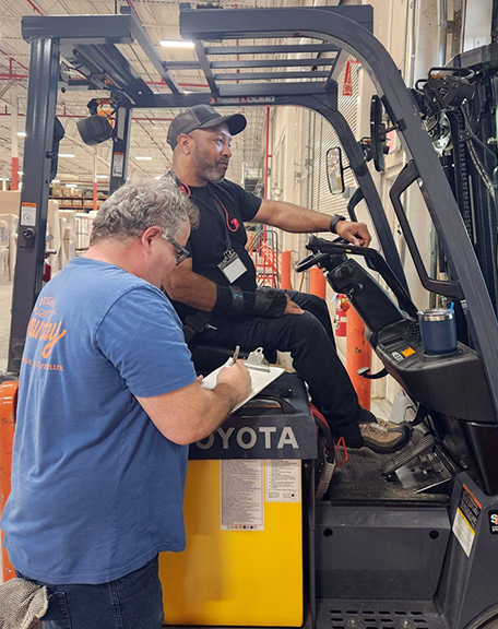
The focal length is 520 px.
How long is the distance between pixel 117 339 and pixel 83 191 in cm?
3994

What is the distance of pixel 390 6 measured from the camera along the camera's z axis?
14.0 ft

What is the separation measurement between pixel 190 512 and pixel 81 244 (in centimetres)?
1952

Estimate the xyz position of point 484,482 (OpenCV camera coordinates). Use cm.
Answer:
(85, 61, 186)

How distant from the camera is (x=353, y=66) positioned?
18.2 feet

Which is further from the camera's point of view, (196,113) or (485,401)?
(196,113)

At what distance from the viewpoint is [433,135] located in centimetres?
231

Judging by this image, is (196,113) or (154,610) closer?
(154,610)

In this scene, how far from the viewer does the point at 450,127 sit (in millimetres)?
2123

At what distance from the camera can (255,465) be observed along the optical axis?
6.20 feet

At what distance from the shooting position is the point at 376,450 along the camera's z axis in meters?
2.47

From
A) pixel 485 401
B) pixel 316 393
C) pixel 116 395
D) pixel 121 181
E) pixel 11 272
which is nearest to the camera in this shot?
pixel 116 395

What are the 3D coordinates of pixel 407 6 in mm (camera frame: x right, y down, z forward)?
(1107, -2149, 3614)

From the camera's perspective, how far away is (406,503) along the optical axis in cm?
206

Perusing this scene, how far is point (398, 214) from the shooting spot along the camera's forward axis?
209cm

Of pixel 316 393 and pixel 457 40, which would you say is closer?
pixel 316 393

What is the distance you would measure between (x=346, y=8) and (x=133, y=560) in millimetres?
2011

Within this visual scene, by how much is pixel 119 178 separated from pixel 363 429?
1.93 meters

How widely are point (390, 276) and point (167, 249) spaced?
1.18 metres

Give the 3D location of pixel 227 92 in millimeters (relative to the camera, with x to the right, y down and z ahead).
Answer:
(-113, -1182, 2768)

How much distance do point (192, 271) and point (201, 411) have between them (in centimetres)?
101

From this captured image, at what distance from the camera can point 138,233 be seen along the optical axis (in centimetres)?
160

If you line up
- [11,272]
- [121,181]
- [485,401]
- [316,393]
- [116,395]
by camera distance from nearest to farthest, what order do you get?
[116,395], [485,401], [316,393], [121,181], [11,272]
